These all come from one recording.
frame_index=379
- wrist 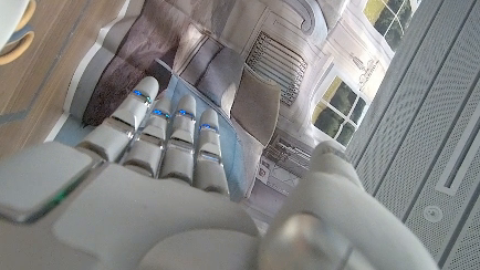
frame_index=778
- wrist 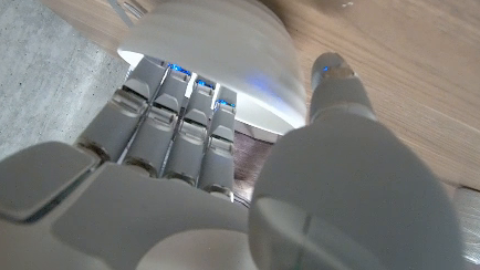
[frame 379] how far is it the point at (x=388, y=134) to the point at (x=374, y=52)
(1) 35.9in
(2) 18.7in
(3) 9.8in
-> 1
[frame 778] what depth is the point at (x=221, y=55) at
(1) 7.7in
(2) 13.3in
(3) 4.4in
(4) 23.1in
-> 3
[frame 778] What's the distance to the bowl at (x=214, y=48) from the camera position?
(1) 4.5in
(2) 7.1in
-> 1
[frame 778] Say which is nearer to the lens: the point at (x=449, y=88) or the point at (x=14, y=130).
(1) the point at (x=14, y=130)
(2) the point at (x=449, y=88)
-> 2
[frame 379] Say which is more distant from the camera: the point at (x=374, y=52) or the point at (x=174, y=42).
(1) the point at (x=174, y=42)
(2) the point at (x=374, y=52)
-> 2
